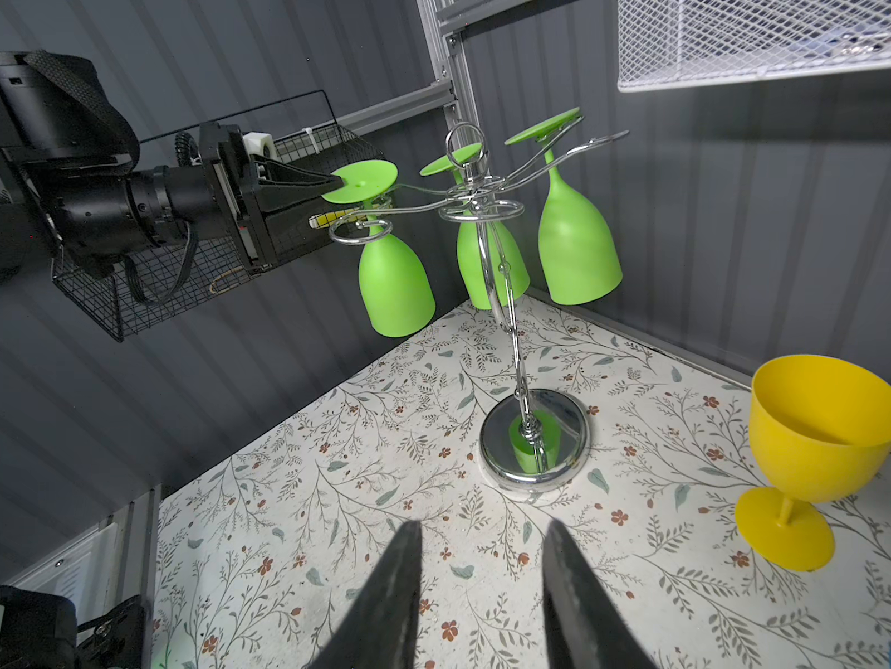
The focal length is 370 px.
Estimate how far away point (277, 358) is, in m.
0.675
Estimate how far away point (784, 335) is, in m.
0.459
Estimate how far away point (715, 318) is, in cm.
52.3
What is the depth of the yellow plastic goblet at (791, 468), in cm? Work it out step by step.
Physical size ≈ 18.3 cm
Opposite edges: (749, 543), (851, 363)
Size in the image = √((851 - 749)² + (543 - 363)²) = 207 px
Distance from the camera = focal length · physical size / size in the image = 370 · 18.3 / 207 = 32.7 cm
